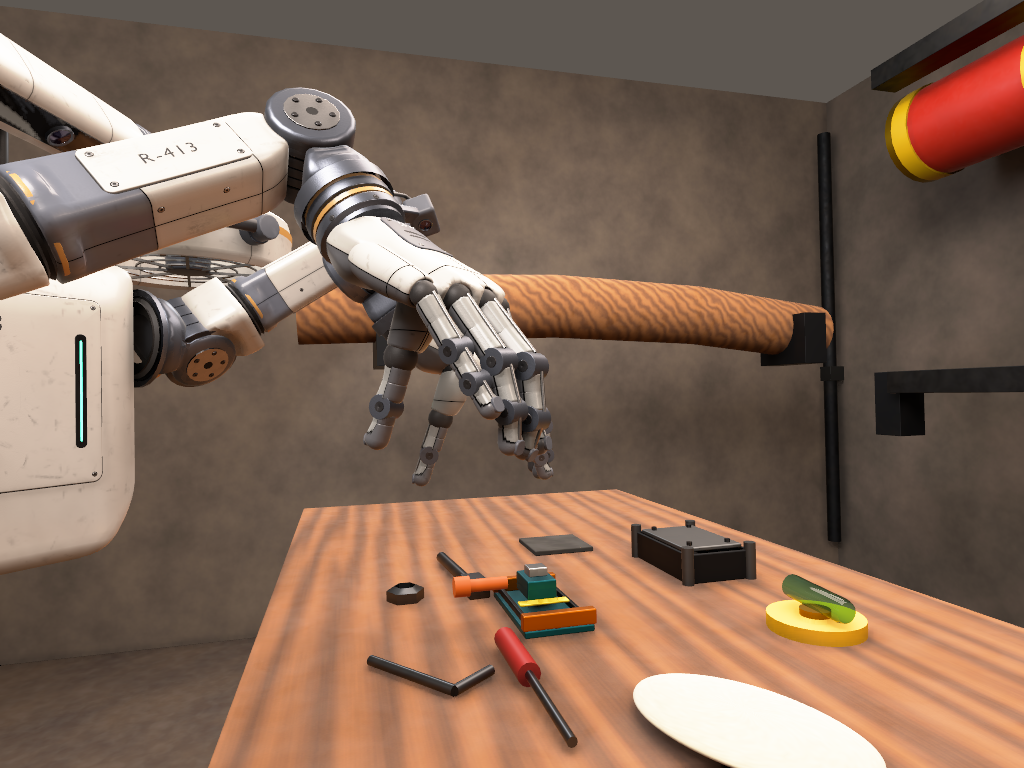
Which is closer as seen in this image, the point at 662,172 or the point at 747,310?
the point at 747,310

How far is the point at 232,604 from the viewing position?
278.6 centimetres

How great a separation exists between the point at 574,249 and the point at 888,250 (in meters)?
1.61

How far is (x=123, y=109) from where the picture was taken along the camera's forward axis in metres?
2.71

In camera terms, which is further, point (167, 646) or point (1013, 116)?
point (167, 646)

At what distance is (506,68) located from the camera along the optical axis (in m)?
3.15

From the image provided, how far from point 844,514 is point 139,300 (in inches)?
147.61

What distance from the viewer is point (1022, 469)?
8.574ft

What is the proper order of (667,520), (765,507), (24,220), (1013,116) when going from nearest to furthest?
1. (24,220)
2. (667,520)
3. (1013,116)
4. (765,507)

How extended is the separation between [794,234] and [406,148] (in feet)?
7.17

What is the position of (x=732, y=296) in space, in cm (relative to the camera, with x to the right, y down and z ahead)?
(86.7, -34.4, 248.6)

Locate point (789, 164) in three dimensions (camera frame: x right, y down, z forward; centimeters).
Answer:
(156.5, -123.8, 356.8)

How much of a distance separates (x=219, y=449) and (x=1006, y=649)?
9.176 ft

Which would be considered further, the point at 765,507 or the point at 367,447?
the point at 765,507

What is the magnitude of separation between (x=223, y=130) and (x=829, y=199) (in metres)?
3.83

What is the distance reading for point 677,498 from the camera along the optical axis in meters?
3.35

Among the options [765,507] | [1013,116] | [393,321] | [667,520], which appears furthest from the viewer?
[765,507]

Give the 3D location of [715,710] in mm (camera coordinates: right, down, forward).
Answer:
(155, 248, 481)

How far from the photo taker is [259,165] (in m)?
0.38

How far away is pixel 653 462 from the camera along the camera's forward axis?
3318mm

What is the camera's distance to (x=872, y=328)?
334.5 centimetres

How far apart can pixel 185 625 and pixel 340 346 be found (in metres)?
1.38

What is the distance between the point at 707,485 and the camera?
11.142 ft
